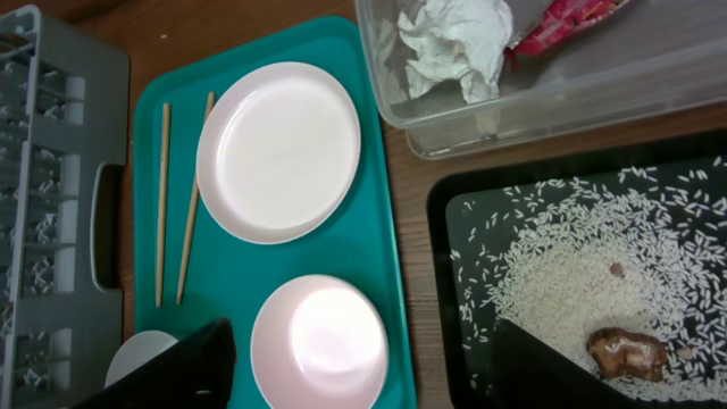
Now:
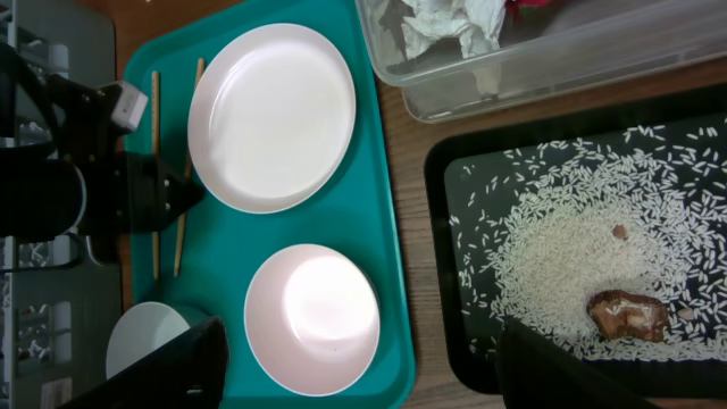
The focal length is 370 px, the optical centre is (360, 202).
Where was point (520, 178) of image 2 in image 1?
[519, 215]
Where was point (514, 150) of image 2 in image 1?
[513, 187]
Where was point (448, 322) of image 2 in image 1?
[449, 356]
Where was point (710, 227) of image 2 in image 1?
[704, 267]
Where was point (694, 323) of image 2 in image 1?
[693, 362]
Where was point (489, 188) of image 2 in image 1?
[489, 223]
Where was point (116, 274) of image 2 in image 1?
[118, 301]
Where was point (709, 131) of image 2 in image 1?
[699, 173]
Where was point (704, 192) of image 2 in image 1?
[697, 232]
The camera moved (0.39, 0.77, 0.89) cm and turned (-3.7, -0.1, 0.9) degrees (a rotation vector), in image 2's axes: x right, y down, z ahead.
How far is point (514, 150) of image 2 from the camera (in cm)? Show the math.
In image 1: (513, 187)
Lens distortion: small
Corrected for the turn = (513, 187) rotated by (3.7, 0.1, -0.9) degrees = (514, 161)
Shift in y = 161 - 150 = 11 px
Pixels from centre = 161 - 202 = -41 px
Depth = (focal length · move down - pixels from centre · move ahead) / shift = (370 · 0.77 - (-41) · 0.89) / 11 = (284.9 - (-36.49)) / 11 = 321.39 / 11 = 29.2 cm
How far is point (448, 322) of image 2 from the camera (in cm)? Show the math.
In image 1: (449, 356)
Lens distortion: small
Corrected for the turn = (449, 356) rotated by (3.7, 0.1, -0.9) degrees = (450, 327)
Shift in y = 327 - 322 = 5 px, too small to triangulate
Depth by eye ≈ 29.9 cm
